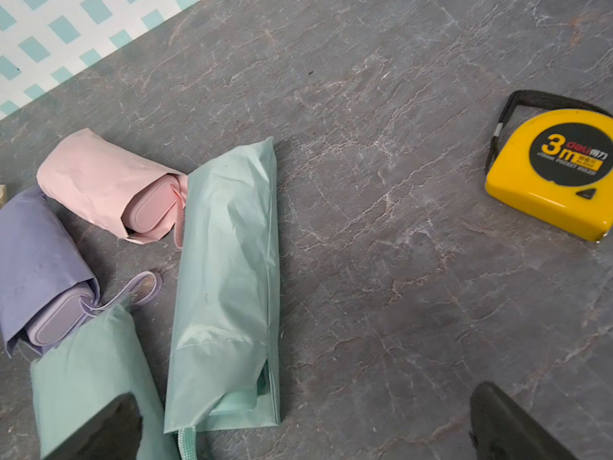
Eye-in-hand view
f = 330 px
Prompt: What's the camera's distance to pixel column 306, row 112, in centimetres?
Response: 28.6 cm

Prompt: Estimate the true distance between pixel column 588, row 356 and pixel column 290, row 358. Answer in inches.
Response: 5.9 in

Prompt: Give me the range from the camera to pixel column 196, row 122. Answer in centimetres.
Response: 33.4 cm

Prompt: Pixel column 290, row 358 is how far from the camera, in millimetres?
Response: 200 mm

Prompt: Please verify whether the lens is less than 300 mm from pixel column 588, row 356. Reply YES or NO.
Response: YES

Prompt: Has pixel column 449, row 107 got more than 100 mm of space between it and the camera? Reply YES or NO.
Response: YES

